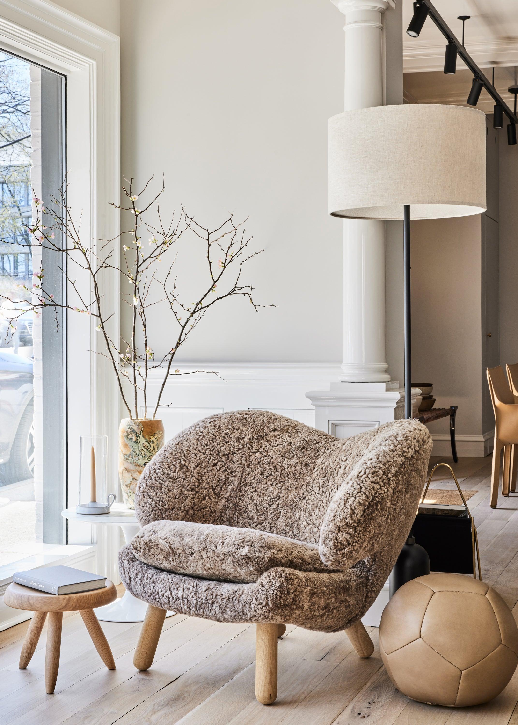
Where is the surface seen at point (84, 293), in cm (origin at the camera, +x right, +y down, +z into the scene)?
(-77, -31, 350)

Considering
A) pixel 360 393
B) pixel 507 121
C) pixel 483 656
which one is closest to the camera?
pixel 483 656

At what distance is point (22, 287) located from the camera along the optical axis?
3236 mm

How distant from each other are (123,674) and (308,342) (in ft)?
5.06

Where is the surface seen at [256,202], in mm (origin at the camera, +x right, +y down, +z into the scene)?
(-12, -703, 3451)

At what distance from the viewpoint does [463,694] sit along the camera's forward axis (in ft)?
7.07

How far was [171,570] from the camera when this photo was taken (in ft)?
7.71

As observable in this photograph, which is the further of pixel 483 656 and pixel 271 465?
pixel 271 465

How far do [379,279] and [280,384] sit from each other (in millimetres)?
609

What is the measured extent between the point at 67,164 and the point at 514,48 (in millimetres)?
3664

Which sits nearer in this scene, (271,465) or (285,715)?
(285,715)

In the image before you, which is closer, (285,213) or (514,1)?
(285,213)

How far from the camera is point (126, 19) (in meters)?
3.64

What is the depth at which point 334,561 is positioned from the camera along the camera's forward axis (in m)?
2.20

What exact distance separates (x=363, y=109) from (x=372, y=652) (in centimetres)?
178

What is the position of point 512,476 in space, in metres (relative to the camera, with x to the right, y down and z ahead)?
(1.82, 0.81, 5.64)

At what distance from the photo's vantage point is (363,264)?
321 centimetres

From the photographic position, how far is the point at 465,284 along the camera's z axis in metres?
7.37

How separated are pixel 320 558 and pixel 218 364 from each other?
1378 mm

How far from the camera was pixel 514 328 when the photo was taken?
8172 mm

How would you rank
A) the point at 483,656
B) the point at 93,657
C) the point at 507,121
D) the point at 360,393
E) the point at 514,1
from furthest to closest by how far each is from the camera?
1. the point at 507,121
2. the point at 514,1
3. the point at 360,393
4. the point at 93,657
5. the point at 483,656

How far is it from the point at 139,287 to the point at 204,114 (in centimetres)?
83

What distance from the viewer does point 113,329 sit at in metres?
3.61
